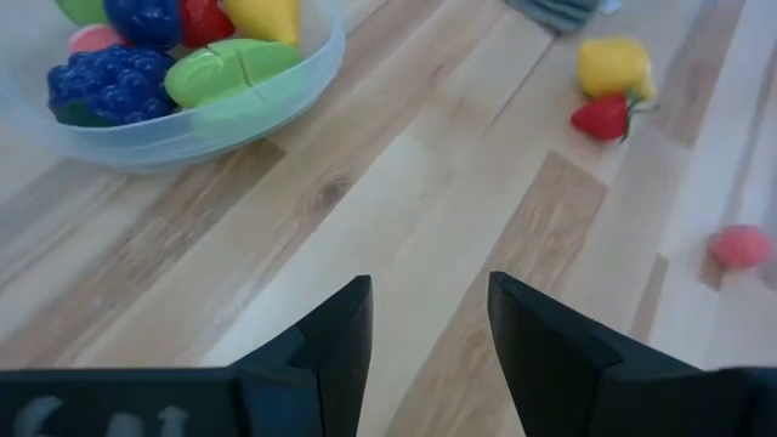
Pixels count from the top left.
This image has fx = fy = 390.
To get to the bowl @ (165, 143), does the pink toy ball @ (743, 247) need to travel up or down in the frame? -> up
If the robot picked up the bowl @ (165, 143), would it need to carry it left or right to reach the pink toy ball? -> right
